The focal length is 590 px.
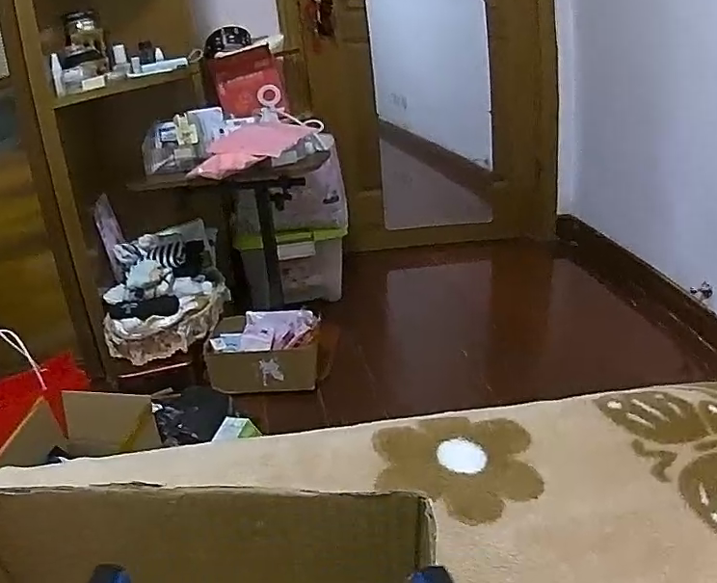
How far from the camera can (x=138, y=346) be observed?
1190 millimetres

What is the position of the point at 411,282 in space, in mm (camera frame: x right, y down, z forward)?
(164, -29, 1832)

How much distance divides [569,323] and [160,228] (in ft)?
3.681

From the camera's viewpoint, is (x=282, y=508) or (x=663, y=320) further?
(x=663, y=320)

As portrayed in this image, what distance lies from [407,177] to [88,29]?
3.722 ft

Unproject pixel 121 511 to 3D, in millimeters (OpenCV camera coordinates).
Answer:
(-105, 96, 237)

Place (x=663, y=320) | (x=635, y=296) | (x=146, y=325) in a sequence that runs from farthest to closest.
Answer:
(x=635, y=296), (x=663, y=320), (x=146, y=325)

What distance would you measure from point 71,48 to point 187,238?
564 mm

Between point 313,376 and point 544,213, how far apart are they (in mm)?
1258

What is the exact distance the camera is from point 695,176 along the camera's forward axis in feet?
4.658

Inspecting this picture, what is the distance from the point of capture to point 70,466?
42.3 cm

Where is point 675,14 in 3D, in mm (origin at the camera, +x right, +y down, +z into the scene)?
(873, -799, 1340)

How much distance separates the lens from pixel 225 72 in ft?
5.107

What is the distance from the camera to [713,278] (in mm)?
1401

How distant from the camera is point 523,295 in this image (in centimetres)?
175.4

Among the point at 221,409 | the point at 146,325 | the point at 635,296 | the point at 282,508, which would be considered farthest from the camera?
the point at 635,296

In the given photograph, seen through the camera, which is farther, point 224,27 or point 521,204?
point 521,204

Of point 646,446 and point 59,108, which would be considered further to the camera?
point 59,108

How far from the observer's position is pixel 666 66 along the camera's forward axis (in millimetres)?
1436

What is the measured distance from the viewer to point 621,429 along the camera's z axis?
41.4 cm

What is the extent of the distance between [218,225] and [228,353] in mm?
460

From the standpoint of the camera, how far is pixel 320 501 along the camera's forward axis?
0.748 feet

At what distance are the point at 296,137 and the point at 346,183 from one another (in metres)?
0.782
